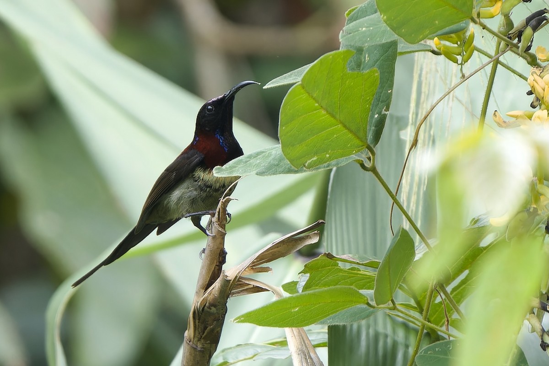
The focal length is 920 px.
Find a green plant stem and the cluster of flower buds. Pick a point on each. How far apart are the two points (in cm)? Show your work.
Green plant stem: pixel (488, 88), depth ≈ 45.3 cm
Cluster of flower buds: pixel (456, 46), depth ≈ 47.8 cm
Offset in the image plane ≈ 2.7 cm
Depth offset = 47.8 − 45.3 = 2.5 cm
Straight-line distance = √(offset in the image plane² + depth offset²) = √(2.7² + 2.5²) = 3.7 cm
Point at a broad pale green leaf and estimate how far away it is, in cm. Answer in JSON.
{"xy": [269, 164], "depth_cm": 45.6}
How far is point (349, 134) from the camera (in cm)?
44.5
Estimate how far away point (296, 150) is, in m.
0.43
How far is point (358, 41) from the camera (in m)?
0.46
